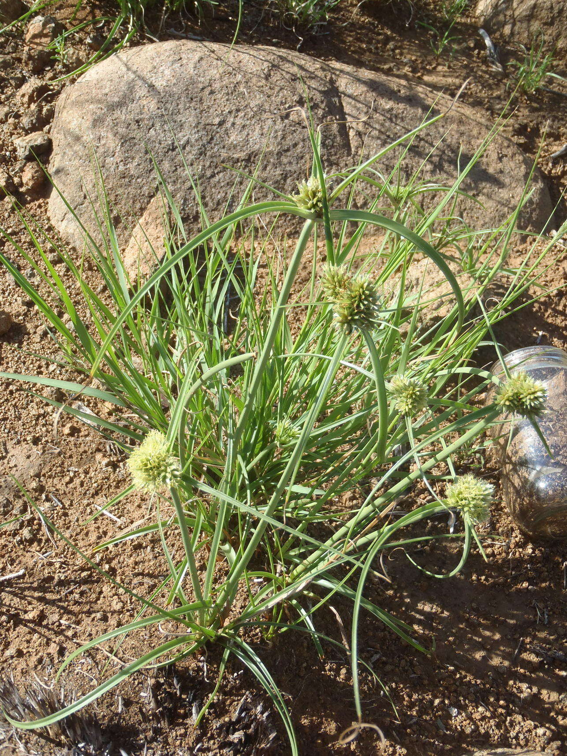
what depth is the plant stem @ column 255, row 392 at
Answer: 31.2 centimeters
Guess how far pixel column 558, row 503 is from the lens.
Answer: 46.0 centimeters
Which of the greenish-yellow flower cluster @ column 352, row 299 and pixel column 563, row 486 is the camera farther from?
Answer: pixel column 563, row 486
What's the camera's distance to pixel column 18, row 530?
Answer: 44.8 centimeters
